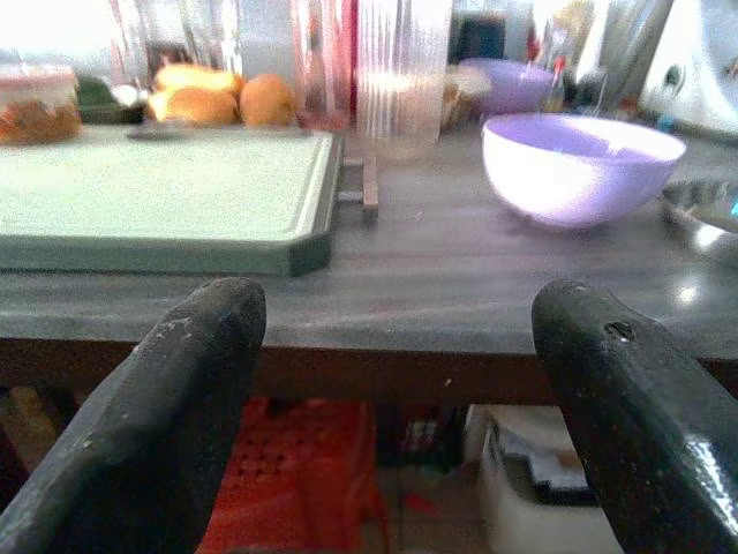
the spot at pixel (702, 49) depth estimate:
60 centimetres.
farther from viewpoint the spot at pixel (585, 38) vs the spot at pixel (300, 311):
The spot at pixel (585, 38).
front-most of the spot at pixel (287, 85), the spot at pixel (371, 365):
The spot at pixel (371, 365).
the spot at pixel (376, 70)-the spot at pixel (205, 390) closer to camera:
The spot at pixel (205, 390).
